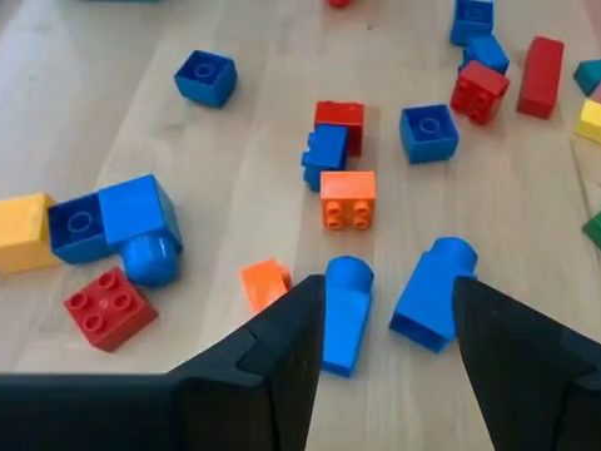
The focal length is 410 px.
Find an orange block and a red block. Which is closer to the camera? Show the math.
Orange block: at (347, 186), depth ≈ 23.5 cm
Red block: at (112, 312), depth ≈ 20.9 cm
Depths: 20.9 < 23.5
Answer: red block
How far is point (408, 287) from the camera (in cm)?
20.8
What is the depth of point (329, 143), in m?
0.250
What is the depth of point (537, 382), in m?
0.067
